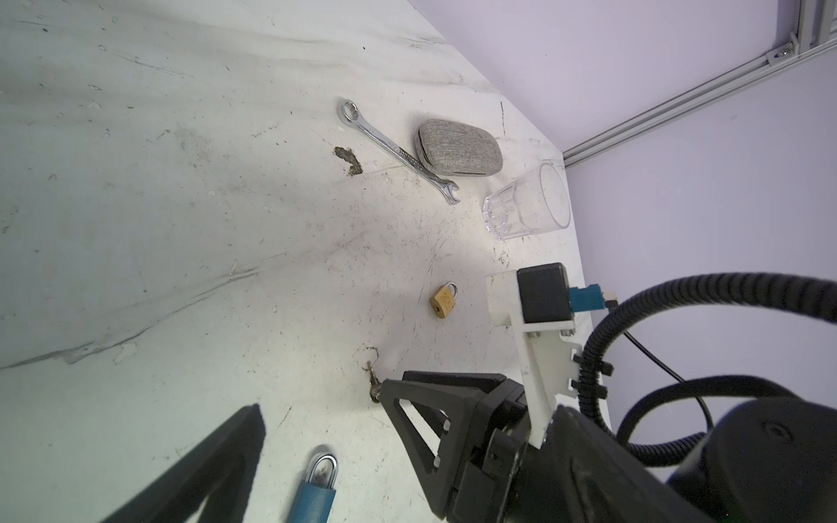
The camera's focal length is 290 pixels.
Should someone who says the blue padlock at pixel 315,496 appears right of the gripper in the wrist camera view be corrected? Answer: Yes
Shifting my gaze from the brass padlock at pixel 443,302 to the blue padlock at pixel 315,496 in this shot, do my eyes move right or left? Answer: Left
Which of the brass padlock at pixel 443,302 or the blue padlock at pixel 315,496 could the wrist camera touch with a longer straight move? Answer: The brass padlock
